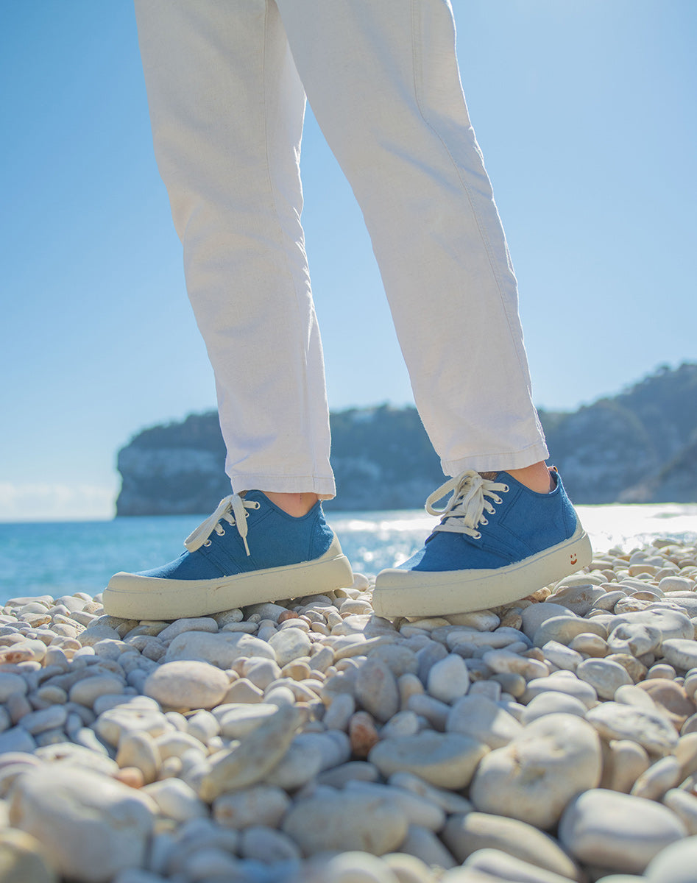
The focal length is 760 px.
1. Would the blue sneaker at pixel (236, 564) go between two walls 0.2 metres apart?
Yes.
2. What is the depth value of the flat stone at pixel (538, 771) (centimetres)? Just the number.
49.6
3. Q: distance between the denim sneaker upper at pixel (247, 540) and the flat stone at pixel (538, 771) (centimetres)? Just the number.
45.4
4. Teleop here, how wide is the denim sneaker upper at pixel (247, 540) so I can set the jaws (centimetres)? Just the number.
8.8
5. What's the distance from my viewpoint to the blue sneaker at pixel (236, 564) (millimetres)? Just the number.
866
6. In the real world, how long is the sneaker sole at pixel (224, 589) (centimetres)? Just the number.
28.2
